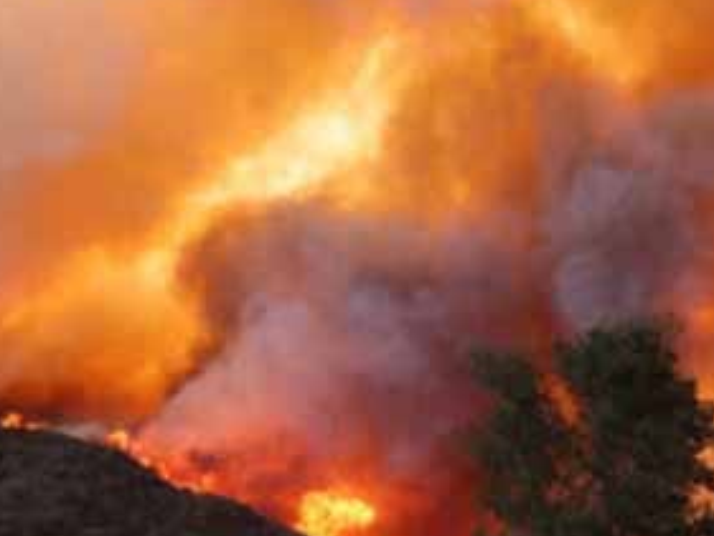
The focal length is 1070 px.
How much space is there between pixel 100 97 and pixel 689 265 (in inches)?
525

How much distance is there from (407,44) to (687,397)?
10649 millimetres

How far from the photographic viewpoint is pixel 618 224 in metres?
21.9

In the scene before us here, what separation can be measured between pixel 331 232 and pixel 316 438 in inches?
174

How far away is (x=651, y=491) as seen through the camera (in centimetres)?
2196

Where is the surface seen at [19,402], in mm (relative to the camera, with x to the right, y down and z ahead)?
(-8346, 3442, 28142)

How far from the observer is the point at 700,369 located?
23.7 metres

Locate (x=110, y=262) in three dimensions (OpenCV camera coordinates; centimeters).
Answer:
(-389, -5, 1800)

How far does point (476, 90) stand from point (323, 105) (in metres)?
3.04

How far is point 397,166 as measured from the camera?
19345 mm

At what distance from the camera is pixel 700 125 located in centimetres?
1861

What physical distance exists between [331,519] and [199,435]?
159 inches

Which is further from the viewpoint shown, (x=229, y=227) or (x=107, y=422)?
(x=107, y=422)

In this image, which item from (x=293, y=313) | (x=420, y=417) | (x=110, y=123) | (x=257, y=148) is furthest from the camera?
(x=420, y=417)

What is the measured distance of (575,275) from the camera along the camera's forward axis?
76.4 feet

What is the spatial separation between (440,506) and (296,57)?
12440 mm

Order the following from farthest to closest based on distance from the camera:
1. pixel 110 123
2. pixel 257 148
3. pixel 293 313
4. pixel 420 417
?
pixel 420 417 → pixel 293 313 → pixel 257 148 → pixel 110 123

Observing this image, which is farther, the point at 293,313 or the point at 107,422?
the point at 107,422

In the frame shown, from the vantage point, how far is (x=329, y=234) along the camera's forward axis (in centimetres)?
2013

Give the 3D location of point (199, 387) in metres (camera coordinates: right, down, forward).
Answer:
(-2.94, 2.32, 20.96)

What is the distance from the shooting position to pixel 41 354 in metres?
19.9

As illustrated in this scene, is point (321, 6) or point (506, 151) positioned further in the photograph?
point (506, 151)

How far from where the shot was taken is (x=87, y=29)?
13.4 metres
